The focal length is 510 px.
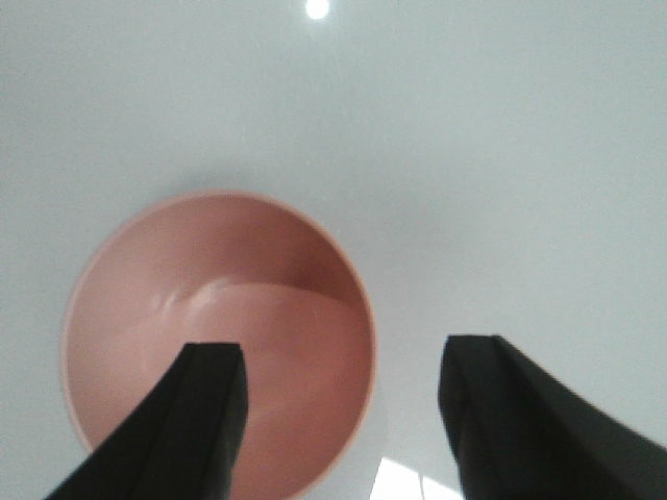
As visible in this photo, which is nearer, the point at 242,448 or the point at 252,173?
the point at 242,448

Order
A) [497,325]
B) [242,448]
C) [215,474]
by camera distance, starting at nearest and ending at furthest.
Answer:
[215,474] → [242,448] → [497,325]

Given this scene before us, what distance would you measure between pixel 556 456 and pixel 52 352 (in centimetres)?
27.8

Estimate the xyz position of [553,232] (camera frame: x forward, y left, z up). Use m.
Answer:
(0.276, -0.119, 0.003)

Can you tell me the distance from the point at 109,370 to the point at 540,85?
26.6cm

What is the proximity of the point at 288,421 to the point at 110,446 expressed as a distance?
7.44 inches

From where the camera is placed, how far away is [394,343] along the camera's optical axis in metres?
0.27

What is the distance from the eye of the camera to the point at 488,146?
283 millimetres

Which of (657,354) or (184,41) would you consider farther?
(184,41)

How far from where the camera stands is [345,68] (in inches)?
11.50

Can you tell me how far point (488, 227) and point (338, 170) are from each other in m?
0.09

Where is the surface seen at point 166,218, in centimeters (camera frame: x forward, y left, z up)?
(22.7, 7.3, 0.9)

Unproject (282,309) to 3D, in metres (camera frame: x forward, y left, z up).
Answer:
(0.265, 0.025, -0.037)

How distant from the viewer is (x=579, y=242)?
27.5 centimetres

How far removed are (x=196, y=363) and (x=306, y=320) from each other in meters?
0.17

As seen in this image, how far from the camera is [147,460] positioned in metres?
0.07

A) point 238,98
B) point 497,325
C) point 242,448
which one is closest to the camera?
point 242,448

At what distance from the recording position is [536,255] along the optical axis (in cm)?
27.5

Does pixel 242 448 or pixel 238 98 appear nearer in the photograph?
pixel 242 448

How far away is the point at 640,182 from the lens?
0.911ft

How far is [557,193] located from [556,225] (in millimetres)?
18

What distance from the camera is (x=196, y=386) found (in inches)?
3.56

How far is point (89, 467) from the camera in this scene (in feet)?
0.23
